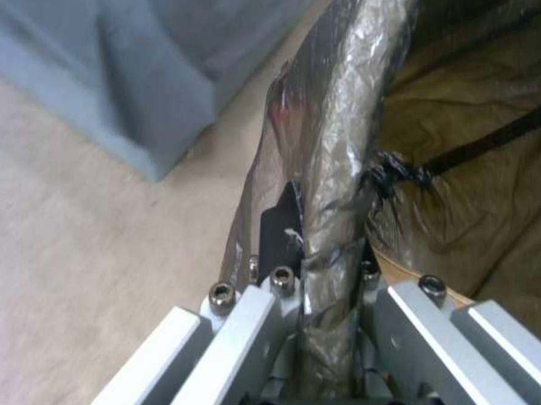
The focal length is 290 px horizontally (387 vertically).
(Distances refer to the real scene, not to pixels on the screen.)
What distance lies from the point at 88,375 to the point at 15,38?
448 mm

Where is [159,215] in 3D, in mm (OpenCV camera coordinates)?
(-198, 18, 525)

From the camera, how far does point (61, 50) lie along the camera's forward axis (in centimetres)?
39.9

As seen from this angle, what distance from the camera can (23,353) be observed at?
1.313 ft

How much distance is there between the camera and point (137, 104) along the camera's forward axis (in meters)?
0.392

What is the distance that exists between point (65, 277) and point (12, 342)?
0.287ft

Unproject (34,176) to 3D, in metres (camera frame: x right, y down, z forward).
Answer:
(-0.453, -0.038, 0.553)

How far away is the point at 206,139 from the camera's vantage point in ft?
2.025

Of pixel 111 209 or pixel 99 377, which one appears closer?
pixel 99 377

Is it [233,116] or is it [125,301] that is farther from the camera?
[233,116]

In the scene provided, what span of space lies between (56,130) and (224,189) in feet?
1.264

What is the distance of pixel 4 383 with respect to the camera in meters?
0.381

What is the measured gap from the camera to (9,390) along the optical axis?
1.238ft

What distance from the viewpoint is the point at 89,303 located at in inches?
17.26

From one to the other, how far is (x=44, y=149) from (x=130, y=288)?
0.329m

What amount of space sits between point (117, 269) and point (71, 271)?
7.2 centimetres

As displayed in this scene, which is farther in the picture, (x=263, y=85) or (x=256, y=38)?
(x=263, y=85)

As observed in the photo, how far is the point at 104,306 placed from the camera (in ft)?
1.436

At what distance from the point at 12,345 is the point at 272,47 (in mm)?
682

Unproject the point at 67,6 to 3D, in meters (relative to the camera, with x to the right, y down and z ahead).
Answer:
(-0.246, -0.179, 0.352)

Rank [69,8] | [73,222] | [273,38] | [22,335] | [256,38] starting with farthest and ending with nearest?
[273,38]
[256,38]
[73,222]
[22,335]
[69,8]

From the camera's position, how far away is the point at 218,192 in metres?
0.553

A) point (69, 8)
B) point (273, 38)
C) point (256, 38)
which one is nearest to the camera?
point (69, 8)
